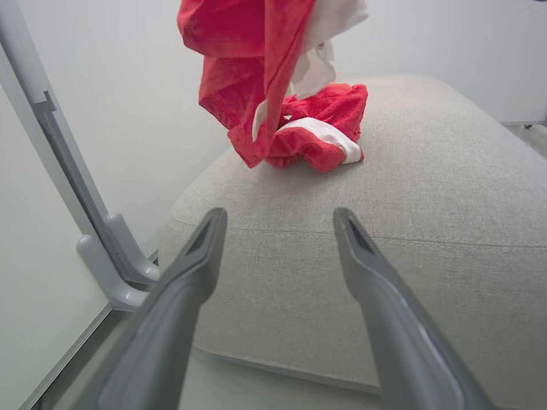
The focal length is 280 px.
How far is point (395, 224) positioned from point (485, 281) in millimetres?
94

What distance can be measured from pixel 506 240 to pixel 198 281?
290mm

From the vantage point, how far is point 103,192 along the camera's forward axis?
59.2cm

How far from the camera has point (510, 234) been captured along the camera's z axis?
24.5 centimetres

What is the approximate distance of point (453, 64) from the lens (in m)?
1.10

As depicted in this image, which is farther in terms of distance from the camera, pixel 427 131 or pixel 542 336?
pixel 427 131

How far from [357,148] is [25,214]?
52.5 centimetres

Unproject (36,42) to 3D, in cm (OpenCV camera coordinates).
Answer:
(-39.4, -26.9, 44.8)

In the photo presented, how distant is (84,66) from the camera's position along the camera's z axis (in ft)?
1.75

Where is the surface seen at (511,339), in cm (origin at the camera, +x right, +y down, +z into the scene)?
(23.0, 13.0, 25.0)

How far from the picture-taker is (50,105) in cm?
48.0

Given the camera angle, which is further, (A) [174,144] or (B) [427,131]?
(A) [174,144]

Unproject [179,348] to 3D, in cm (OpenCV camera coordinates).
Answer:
(-2.2, 3.4, 6.8)

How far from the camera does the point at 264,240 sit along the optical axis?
32.0 cm

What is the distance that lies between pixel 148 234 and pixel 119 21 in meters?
0.49

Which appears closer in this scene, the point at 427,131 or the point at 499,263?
the point at 499,263

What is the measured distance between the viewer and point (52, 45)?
47.2 cm

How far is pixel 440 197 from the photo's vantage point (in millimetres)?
285

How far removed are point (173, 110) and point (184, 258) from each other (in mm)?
802

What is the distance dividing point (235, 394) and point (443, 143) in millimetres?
530

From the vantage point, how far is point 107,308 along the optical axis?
611 millimetres

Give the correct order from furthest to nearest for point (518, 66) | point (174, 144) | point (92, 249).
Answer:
point (518, 66) → point (174, 144) → point (92, 249)

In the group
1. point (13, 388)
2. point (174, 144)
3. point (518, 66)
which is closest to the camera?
point (13, 388)
